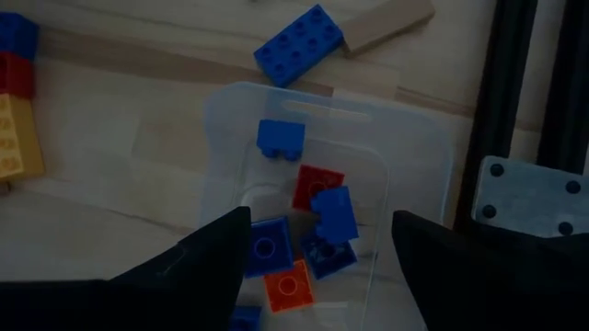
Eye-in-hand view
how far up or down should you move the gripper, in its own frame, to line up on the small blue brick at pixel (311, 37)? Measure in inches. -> 2.7 in up
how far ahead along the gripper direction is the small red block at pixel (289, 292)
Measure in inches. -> ~2.8 in
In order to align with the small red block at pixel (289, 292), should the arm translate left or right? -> left
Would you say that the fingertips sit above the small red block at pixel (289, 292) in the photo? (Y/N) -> Y
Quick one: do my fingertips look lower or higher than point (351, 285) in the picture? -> higher
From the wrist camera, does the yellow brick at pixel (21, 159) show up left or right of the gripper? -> left
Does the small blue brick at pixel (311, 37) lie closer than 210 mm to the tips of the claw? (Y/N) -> Y
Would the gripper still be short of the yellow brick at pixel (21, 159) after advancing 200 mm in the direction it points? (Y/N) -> N
